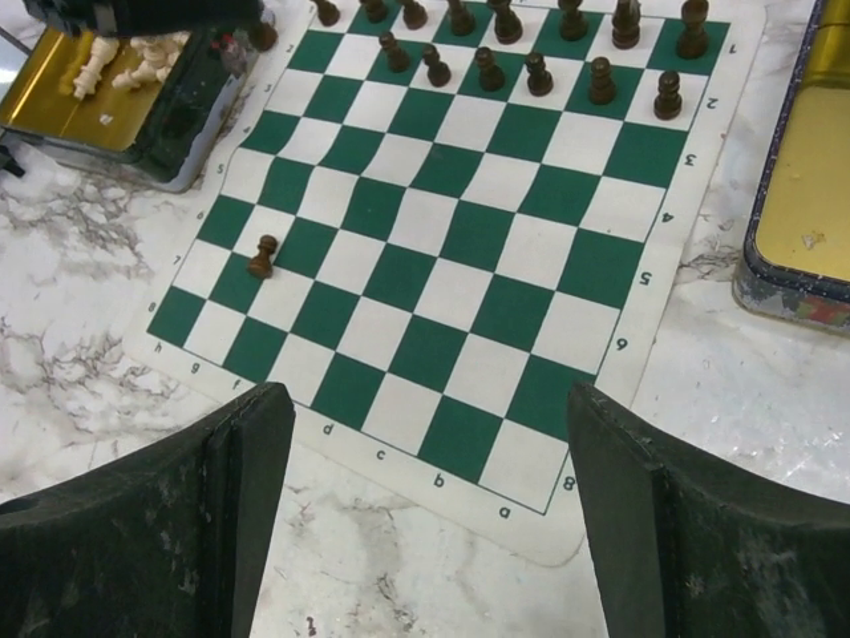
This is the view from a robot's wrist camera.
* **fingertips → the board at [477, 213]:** 21.3 centimeters
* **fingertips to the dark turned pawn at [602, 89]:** 25.7 centimeters
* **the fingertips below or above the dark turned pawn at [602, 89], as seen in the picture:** below
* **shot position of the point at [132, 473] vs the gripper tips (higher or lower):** lower
